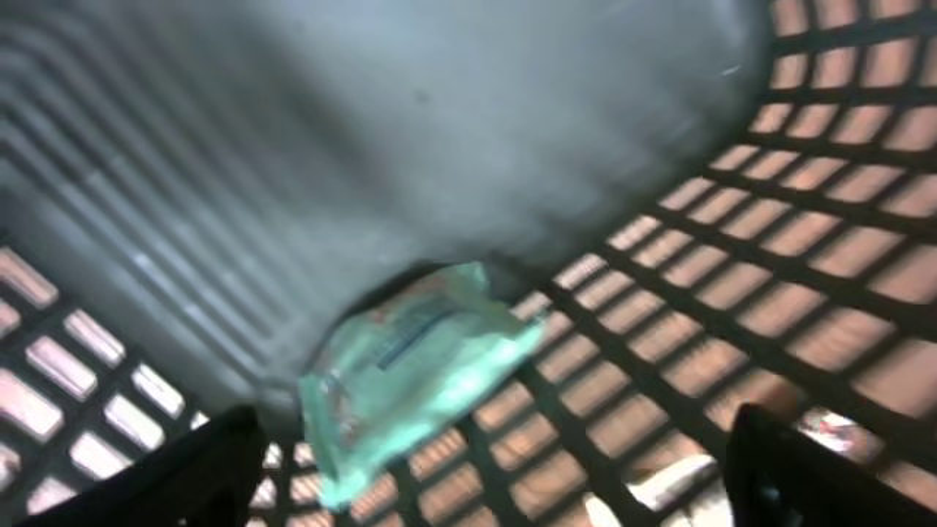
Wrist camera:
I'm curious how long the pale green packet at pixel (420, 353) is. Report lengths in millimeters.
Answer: Probably 109mm.
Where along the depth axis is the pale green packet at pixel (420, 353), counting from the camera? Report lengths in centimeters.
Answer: Estimated at 21.7cm.
